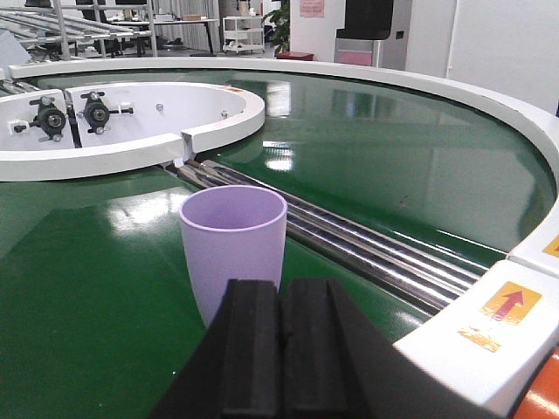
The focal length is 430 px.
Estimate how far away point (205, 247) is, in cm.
27.9
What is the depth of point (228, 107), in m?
1.031
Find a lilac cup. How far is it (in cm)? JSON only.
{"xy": [231, 244], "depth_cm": 27.6}
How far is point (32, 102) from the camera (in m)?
0.982
